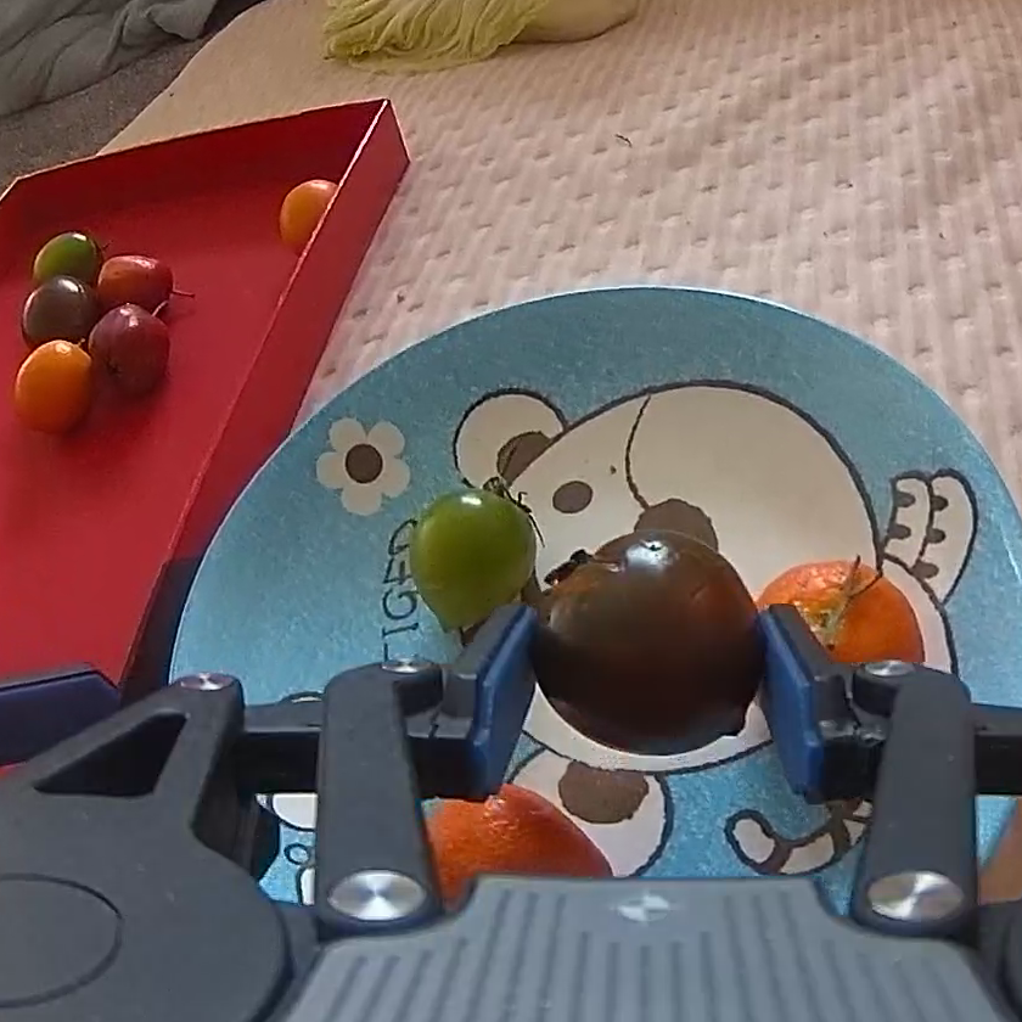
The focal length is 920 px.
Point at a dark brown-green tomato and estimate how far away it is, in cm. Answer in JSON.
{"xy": [645, 640], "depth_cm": 12.5}
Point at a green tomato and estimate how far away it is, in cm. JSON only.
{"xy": [476, 542], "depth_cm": 21.2}
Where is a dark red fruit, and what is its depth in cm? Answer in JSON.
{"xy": [132, 344], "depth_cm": 29.9}
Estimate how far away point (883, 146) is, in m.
0.33
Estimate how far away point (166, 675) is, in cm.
20.5
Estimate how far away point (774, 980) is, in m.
0.04
